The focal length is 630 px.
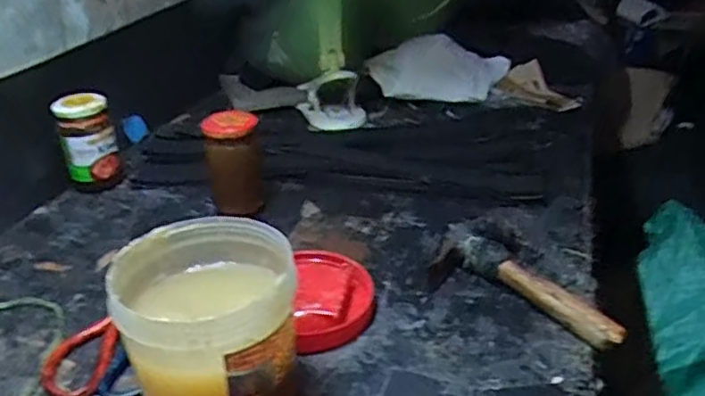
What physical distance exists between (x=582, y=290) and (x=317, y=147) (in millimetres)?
404

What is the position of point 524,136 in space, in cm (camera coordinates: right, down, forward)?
(23.7, -8.6, 87.2)

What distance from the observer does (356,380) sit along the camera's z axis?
49.8 centimetres

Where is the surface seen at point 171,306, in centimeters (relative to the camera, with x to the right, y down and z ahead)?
(-12.6, 7.6, 44.0)

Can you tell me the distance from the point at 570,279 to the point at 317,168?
0.337 meters

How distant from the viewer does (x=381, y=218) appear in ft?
2.318

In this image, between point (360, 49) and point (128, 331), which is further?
point (360, 49)

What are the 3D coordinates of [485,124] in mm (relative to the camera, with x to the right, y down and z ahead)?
(191, -106, 910)

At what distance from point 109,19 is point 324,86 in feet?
1.015

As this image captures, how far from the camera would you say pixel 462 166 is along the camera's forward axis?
2.600 feet

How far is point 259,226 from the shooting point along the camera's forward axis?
455 millimetres

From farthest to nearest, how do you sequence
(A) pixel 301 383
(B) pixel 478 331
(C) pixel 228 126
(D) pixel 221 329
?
(C) pixel 228 126 > (B) pixel 478 331 > (A) pixel 301 383 > (D) pixel 221 329

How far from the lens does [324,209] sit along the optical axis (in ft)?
2.382

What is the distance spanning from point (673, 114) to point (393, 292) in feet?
3.258

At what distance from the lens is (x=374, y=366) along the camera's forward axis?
510 mm

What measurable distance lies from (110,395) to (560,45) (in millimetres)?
915

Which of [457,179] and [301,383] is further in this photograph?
[457,179]

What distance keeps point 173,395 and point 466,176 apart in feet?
1.549

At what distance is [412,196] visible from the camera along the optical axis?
2.430ft

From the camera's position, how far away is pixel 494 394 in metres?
0.476

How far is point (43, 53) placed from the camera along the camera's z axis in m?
0.772

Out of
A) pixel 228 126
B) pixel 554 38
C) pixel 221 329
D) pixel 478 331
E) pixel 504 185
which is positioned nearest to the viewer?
pixel 221 329

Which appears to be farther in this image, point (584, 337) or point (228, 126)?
point (228, 126)
